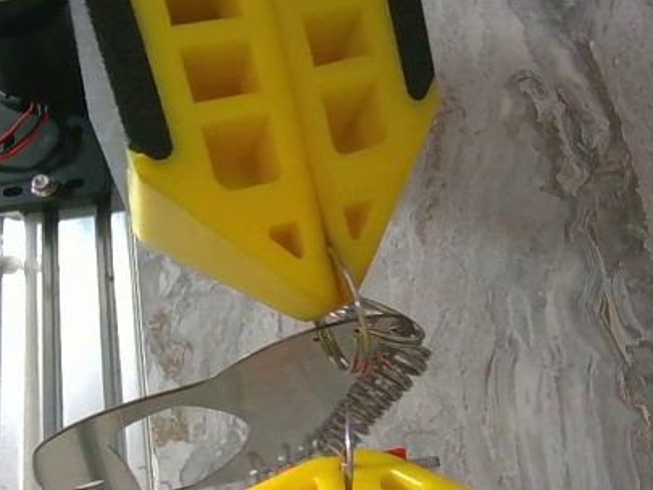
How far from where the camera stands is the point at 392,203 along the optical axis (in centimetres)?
10.2

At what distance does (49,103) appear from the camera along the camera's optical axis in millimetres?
390

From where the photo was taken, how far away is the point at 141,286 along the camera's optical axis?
1.157 ft

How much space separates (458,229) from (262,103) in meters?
0.302

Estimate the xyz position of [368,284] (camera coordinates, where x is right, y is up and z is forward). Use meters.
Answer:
(0.024, -0.023, 0.361)

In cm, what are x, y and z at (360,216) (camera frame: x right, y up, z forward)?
(0.5, 0.4, 10.1)

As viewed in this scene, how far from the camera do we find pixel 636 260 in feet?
1.237

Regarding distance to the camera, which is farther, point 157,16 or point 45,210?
point 45,210

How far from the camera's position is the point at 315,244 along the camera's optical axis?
9.7 cm

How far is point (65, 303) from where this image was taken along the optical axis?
13.63 inches

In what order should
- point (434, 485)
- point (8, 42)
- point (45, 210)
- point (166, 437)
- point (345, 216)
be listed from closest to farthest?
point (434, 485) → point (345, 216) → point (166, 437) → point (8, 42) → point (45, 210)

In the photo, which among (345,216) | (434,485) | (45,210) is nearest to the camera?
(434,485)

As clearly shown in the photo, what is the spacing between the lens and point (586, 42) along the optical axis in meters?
0.462

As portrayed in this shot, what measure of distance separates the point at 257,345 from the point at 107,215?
122 millimetres

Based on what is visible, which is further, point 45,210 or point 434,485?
point 45,210

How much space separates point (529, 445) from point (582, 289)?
100 millimetres

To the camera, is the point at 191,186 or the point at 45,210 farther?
the point at 45,210

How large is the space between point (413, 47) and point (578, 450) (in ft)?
0.940

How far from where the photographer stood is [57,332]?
0.339m

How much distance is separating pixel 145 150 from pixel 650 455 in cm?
33.0

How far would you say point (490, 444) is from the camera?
1.057 feet

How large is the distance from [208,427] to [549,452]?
175 millimetres

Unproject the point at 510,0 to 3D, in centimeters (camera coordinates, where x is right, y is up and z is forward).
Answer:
(14.0, 18.7, 47.7)
